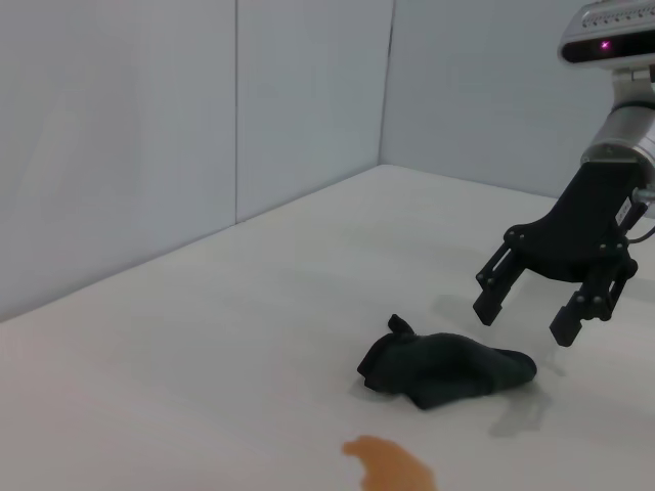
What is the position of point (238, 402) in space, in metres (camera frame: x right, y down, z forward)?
(-0.060, 0.113, 0.458)

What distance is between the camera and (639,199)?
0.471 meters

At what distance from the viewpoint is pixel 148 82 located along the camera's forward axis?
2.003 feet

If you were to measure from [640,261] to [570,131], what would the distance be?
9.49 inches

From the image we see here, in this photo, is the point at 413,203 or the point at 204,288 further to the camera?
the point at 413,203

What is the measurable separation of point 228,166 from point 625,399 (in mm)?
480

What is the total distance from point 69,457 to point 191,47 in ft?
1.381

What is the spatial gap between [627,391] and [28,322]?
1.642 ft

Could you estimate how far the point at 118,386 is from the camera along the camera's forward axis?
1.529ft

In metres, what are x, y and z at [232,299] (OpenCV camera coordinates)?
(-0.085, 0.049, 0.601)

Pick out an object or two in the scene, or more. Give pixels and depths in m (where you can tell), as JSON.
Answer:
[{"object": "rag", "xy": [445, 370], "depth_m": 0.476}, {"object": "brown water stains", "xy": [394, 465]}, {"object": "table", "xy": [205, 389], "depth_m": 0.469}]

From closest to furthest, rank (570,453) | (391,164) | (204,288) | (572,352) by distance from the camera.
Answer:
(570,453)
(572,352)
(204,288)
(391,164)

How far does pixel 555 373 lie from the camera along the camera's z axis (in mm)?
522

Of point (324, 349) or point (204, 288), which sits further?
point (204, 288)

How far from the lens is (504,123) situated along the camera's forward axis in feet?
3.126

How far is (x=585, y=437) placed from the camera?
449mm

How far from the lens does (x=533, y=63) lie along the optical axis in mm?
903

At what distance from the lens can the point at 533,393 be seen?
19.41 inches
